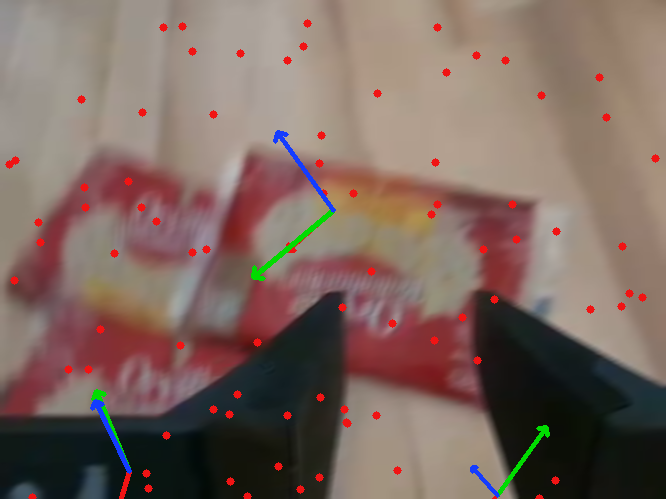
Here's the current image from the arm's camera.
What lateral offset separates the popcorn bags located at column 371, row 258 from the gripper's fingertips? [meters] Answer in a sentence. Compared with the fingertips, the popcorn bags located at column 371, row 258 sit off to the side by 0.008 m to the left.
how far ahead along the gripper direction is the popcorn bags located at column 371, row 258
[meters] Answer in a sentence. The axial distance from the jaws to the popcorn bags located at column 371, row 258 is 0.131 m.
